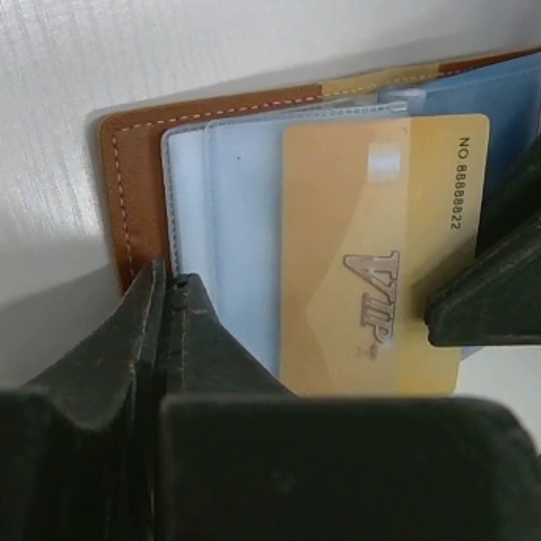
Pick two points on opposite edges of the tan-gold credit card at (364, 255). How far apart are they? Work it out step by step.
Real span ≈ 5.1 cm
Opposite edges: (282, 255), (472, 255)
Span in the image = 472 - 282 = 190 px
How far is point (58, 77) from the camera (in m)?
0.13
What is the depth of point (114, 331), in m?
0.10
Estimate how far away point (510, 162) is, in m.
0.19
